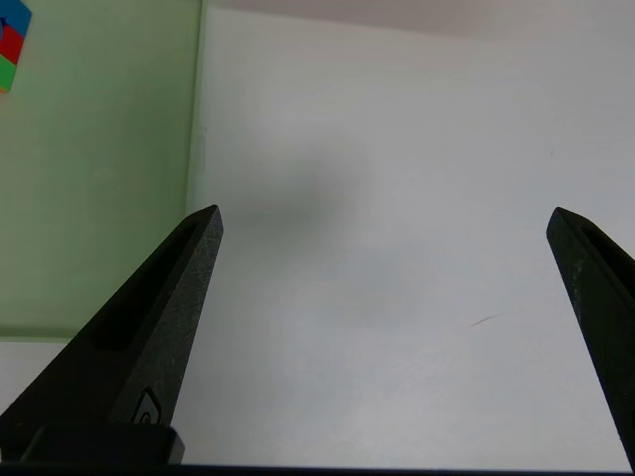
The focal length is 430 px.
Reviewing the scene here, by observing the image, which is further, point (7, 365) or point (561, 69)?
point (561, 69)

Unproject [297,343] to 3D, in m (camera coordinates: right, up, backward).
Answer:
(-0.013, -0.069, -0.280)

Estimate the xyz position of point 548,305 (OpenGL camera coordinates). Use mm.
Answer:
(164, -48, -292)

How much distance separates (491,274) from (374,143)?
0.403ft

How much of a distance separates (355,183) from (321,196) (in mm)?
25

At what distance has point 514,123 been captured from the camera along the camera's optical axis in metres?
0.305

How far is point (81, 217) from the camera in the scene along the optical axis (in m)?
0.277

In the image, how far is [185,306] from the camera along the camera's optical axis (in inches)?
3.76

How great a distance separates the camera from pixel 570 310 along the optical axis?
29.3 cm

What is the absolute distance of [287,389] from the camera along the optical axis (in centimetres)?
27.7

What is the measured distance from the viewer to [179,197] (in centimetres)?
28.3

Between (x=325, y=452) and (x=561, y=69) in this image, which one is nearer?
(x=325, y=452)

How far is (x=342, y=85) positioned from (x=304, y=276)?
0.135 meters

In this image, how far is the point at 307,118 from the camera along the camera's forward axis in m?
0.295

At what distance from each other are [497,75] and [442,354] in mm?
206

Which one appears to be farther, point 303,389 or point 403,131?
point 403,131

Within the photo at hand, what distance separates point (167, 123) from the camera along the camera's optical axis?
28.7cm

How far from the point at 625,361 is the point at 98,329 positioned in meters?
0.099

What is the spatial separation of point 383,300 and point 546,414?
140 mm

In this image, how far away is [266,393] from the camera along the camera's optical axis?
276 millimetres

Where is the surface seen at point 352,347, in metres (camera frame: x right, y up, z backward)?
(0.024, -0.072, -0.282)
